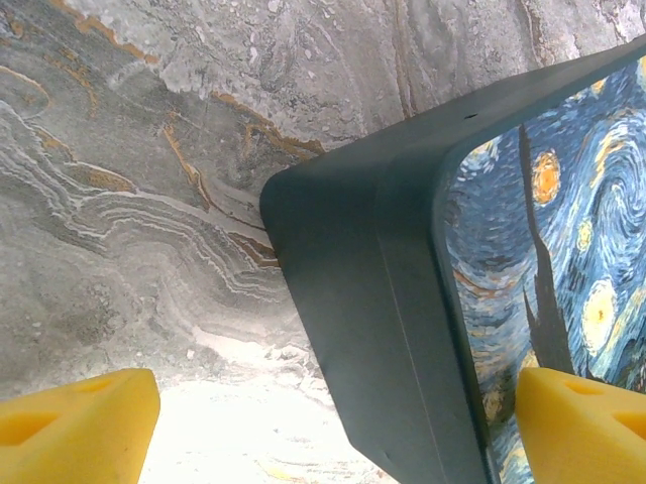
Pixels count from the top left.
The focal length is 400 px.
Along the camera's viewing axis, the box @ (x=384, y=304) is 91 mm out.
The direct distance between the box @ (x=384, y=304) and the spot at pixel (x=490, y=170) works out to 36 mm.
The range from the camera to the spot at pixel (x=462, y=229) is 75 mm.
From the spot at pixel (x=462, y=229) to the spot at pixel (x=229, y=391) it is 96 mm.
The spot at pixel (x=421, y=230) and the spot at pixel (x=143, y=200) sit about 80 mm from each other.
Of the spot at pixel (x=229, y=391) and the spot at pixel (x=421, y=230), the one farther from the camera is the spot at pixel (x=229, y=391).
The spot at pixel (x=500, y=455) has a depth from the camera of 91 mm.
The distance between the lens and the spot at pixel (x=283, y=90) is 134 mm.
